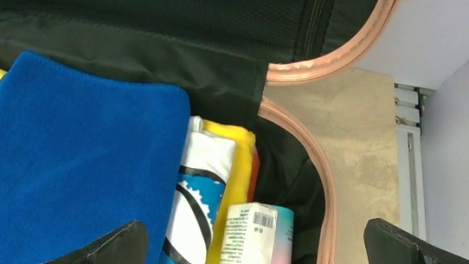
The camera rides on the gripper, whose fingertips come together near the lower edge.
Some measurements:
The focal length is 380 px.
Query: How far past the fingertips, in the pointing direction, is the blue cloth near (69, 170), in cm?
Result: 11.7
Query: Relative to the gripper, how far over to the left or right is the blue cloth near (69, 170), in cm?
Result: 13.6 to the left
